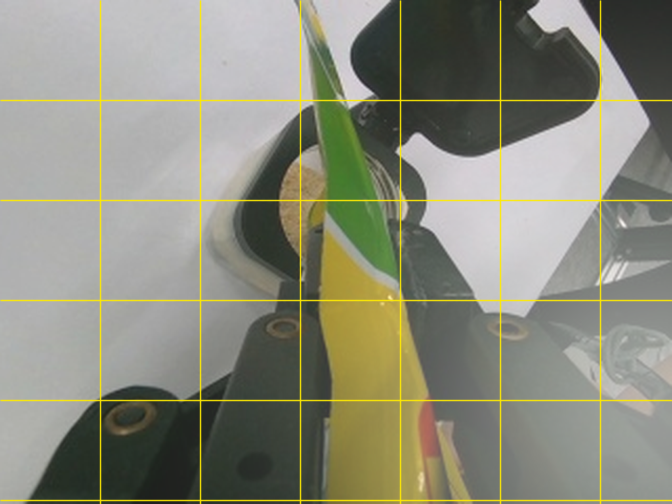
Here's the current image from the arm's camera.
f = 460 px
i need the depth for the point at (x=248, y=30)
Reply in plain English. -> The estimated depth of the point at (x=248, y=30) from the camera is 0.26 metres.
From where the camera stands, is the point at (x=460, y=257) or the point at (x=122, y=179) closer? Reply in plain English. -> Looking at the point at (x=460, y=257) and the point at (x=122, y=179), what sits nearer the lens is the point at (x=122, y=179).
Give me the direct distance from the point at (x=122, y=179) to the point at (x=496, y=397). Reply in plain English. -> Between the point at (x=122, y=179) and the point at (x=496, y=397), the distance is 0.22 metres.
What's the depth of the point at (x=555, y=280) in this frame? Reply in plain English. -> The depth of the point at (x=555, y=280) is 1.33 metres.
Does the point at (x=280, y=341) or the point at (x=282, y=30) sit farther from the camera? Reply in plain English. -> Of the point at (x=280, y=341) and the point at (x=282, y=30), the one farther from the camera is the point at (x=282, y=30).
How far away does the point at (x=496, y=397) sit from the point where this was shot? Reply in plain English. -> The camera is separated from the point at (x=496, y=397) by 0.07 metres.
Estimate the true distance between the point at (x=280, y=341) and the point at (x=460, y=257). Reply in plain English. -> The 3D distance between the point at (x=280, y=341) and the point at (x=460, y=257) comes to 0.27 metres.
